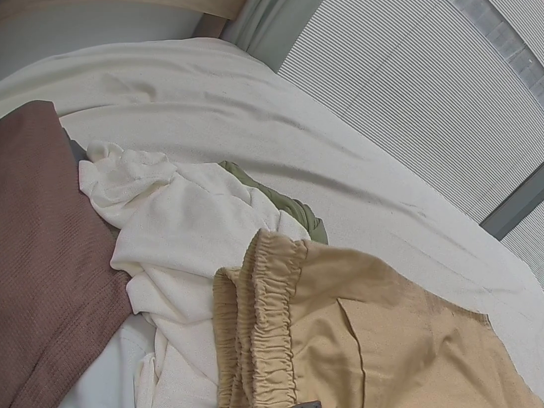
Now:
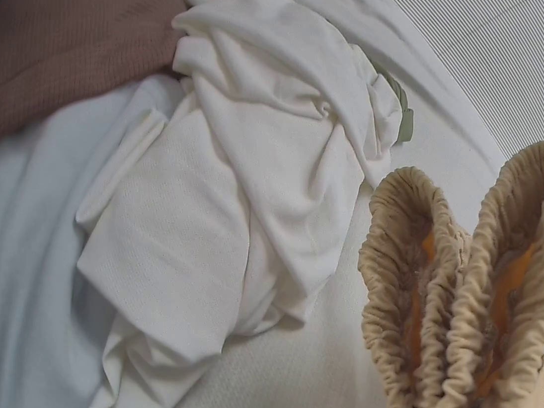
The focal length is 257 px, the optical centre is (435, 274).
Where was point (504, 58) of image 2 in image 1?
[409, 95]
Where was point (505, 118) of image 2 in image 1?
[427, 148]
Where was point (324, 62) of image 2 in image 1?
[230, 253]
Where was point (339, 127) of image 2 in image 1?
hidden
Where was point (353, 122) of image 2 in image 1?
hidden
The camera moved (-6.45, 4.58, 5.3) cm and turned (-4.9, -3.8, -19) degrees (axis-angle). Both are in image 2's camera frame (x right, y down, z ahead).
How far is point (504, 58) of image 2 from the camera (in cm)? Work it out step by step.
Match in image 1: (409, 95)
Lens distortion: too large to triangulate
Estimated depth ≈ 83.7 cm
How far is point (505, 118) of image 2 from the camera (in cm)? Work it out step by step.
Match in image 1: (427, 148)
Lens distortion: too large to triangulate
Estimated depth ≈ 102.7 cm
